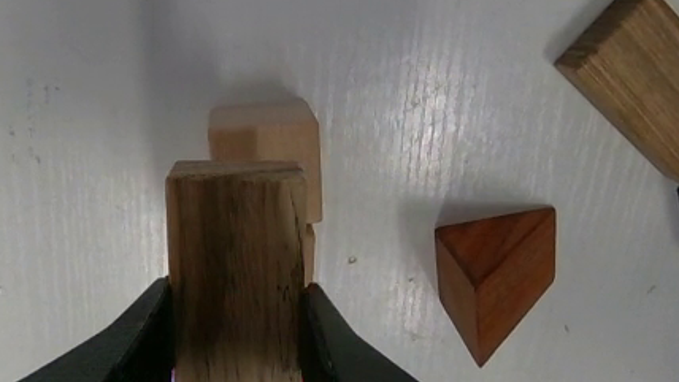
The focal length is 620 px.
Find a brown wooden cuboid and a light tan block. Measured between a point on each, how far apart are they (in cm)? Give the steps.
Brown wooden cuboid: pixel (235, 273), depth ≈ 13.2 cm
Light tan block: pixel (267, 140), depth ≈ 16.2 cm
Offset across the image ≈ 3.3 cm
Depth offset = 16.2 - 13.2 = 3.0 cm
Total distance = sqrt(offset across the image^2 + depth offset^2) = sqrt(3.3^2 + 3.0^2) = 4.5 cm
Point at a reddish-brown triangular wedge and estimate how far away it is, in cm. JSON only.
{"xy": [497, 273], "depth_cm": 18.2}
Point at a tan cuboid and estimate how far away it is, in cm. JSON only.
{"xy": [659, 84], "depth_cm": 18.1}
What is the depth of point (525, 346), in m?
0.23
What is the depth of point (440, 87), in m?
0.19
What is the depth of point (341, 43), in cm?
18.6
